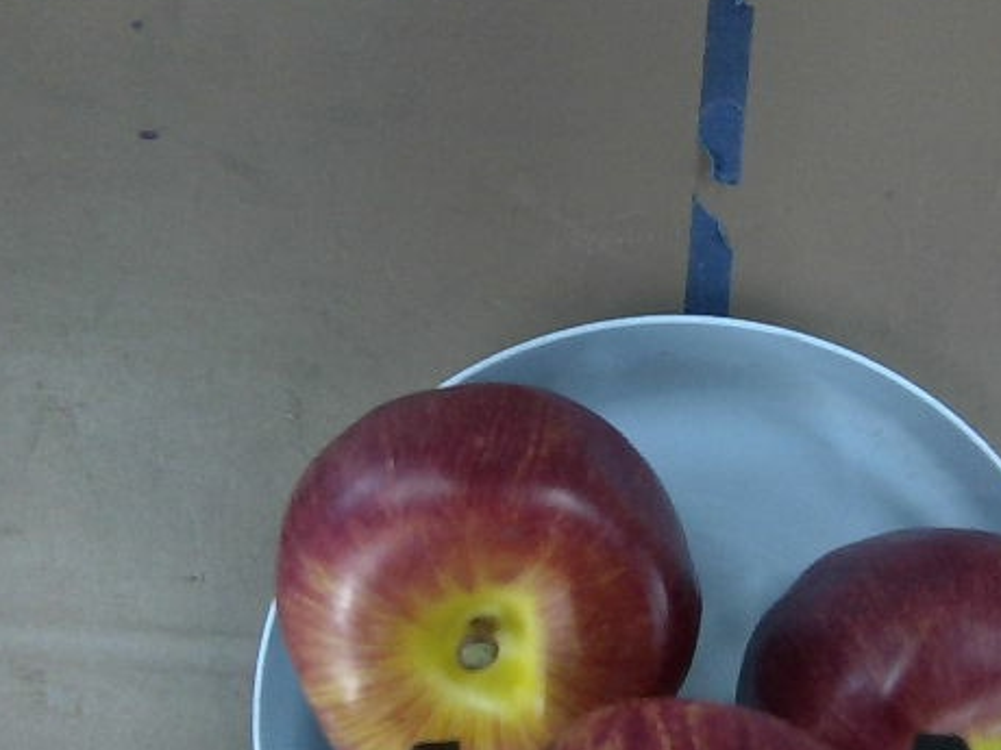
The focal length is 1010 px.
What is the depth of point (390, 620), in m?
0.162
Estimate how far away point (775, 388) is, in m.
0.213
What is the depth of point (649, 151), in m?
0.222
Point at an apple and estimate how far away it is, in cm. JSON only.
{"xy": [486, 581], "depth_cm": 16.2}
